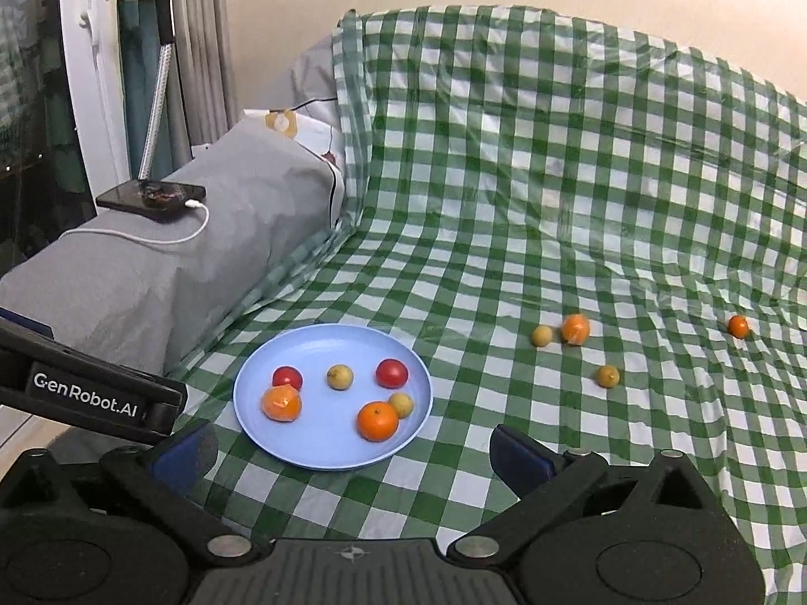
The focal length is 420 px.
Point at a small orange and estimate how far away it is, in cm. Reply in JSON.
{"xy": [378, 417], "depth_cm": 37.7}
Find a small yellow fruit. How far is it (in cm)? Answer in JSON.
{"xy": [402, 404], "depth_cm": 39.8}
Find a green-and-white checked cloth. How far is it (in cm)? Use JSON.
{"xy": [540, 166], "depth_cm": 64.7}
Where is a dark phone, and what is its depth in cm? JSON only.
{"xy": [153, 199], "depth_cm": 44.6}
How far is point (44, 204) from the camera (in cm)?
116.4
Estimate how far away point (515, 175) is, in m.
0.665
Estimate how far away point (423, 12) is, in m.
0.618
